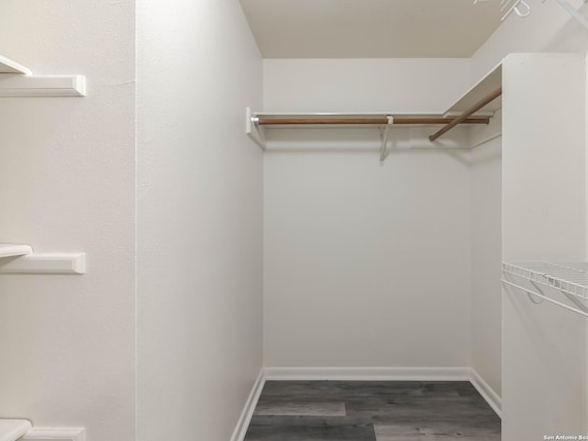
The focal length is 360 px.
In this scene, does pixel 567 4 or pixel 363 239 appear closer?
pixel 567 4

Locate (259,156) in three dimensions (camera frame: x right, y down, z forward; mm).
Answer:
(-236, -447, 2502)

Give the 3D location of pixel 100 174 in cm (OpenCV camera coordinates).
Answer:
(-45, -11, 85)

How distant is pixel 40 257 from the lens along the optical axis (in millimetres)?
841

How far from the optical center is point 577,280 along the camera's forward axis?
3.46 ft

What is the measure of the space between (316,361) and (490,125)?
6.56 ft

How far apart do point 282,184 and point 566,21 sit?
1783 millimetres

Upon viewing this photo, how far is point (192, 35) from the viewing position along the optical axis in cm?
120

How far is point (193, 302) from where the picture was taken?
1.20 metres

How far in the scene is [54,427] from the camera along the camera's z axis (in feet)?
2.82

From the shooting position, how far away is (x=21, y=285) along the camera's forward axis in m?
0.86

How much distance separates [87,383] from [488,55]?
2679mm

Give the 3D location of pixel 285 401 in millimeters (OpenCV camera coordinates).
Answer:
(-52, 1168, 2314)

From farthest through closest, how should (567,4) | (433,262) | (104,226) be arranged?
(433,262), (567,4), (104,226)

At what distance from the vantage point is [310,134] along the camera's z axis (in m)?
2.61

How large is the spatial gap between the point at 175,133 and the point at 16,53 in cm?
39

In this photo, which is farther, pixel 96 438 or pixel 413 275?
pixel 413 275

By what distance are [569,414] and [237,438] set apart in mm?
1475

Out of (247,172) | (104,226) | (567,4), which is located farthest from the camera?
(247,172)

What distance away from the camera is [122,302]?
2.78ft

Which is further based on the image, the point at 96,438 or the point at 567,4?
the point at 567,4

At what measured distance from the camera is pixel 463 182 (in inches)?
101

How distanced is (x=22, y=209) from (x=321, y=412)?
1.94m
